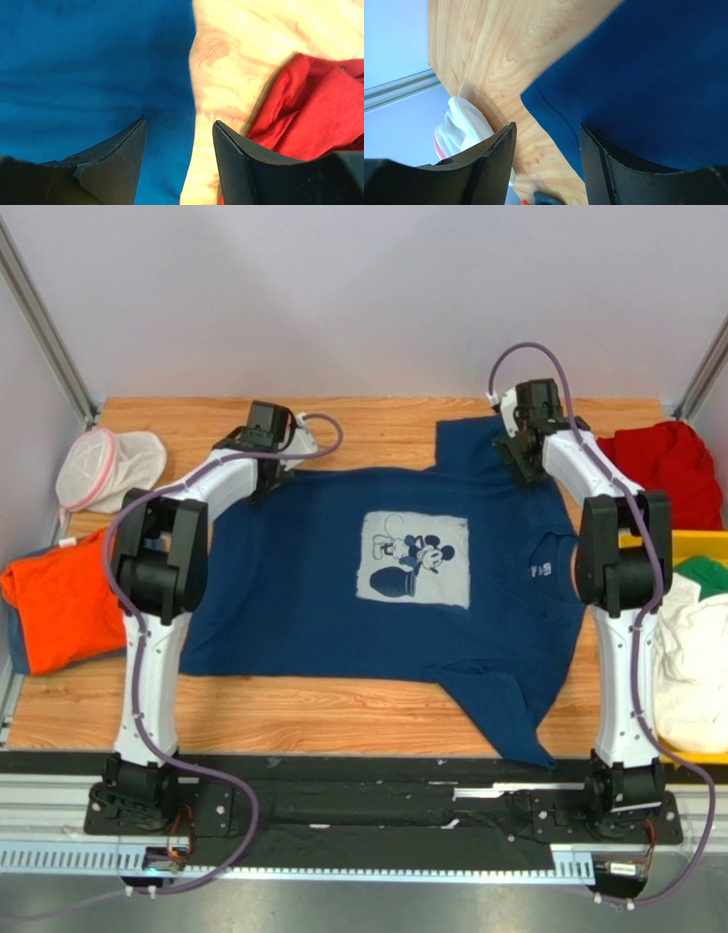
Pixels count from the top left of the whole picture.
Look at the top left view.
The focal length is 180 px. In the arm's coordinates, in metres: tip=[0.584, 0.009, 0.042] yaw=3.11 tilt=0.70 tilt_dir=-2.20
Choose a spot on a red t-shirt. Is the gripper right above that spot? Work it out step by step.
Red t-shirt: pixel (316, 111)
Spot straight below the gripper: (172, 116)
Error right in the picture ~ 0.156 m
Error up in the picture ~ -0.010 m (measured parallel to the ground, though from here the point appears above the landing spot)
Picture right, in the arm's axes = (cos(yaw), sin(yaw)) = (cos(3.11), sin(3.11)) = (-1.000, 0.032)
Picture up, in the arm's axes = (-sin(yaw), cos(yaw)) = (-0.032, -1.000)
Move = error right * picture right + error up * picture up = 0.156 * (-1.000, 0.032) + (-0.010) * (-0.032, -1.000) = (-0.156, 0.015) m
Target = tip + move = (0.584, 0.009) + (-0.156, 0.015) = (0.428, 0.024) m
Distance to move = sqrt((-0.156)**2 + 0.015**2) = 0.157 m
Lined up (within 0.02 m)? 0.157 >= 0.02, so no
